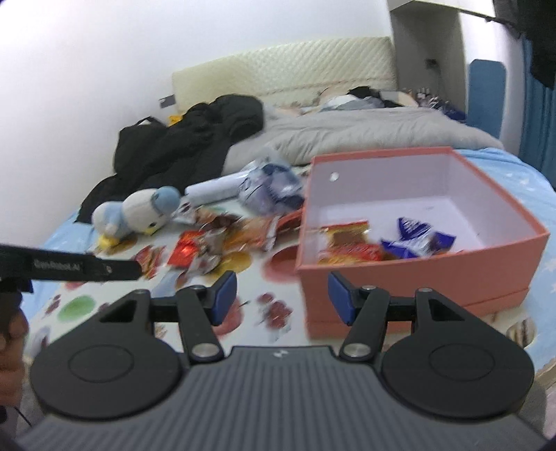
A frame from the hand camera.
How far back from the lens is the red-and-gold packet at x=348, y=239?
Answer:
0.427 m.
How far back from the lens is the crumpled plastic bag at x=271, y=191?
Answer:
0.524 m.
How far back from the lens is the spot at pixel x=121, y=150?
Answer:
0.764 m.
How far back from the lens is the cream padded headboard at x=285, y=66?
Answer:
1.727 m.
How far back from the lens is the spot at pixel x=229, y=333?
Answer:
0.311 m.
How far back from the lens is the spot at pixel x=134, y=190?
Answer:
0.751 m.
